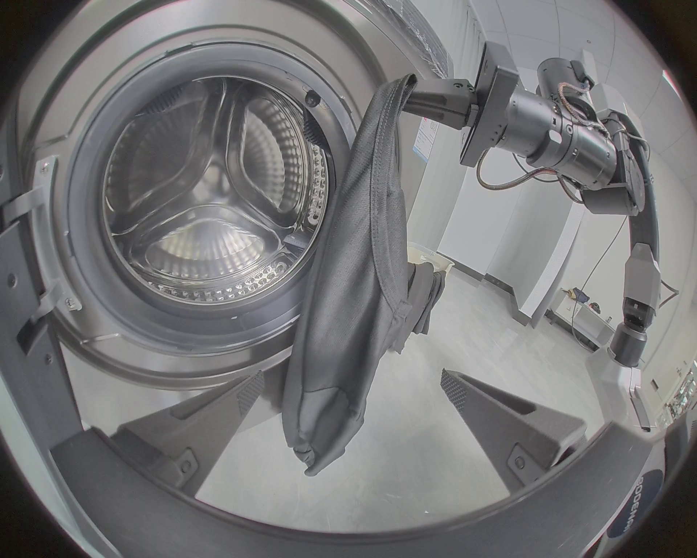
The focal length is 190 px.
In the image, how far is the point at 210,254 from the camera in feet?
1.275

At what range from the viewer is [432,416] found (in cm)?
48.0

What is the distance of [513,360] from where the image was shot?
2.695 ft

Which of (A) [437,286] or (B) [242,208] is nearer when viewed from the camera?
(B) [242,208]

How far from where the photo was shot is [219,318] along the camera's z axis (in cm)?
23.7

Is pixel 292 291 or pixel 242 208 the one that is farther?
pixel 242 208

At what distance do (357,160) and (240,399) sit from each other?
171mm

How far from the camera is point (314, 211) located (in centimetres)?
50.1

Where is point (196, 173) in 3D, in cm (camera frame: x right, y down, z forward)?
(-30.4, -21.4, 28.4)

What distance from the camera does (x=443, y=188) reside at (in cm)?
163.7

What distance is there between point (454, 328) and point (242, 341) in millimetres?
1085

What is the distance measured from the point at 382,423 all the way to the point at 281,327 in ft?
1.402

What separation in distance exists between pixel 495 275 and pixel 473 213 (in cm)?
87.4

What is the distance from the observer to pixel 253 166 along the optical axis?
0.365 m

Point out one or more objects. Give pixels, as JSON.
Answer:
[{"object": "garment", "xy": [355, 291]}]

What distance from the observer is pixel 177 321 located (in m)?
0.177

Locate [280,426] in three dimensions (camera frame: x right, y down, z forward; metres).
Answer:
(-0.166, 0.360, 0.373)

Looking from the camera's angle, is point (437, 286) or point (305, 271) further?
point (437, 286)
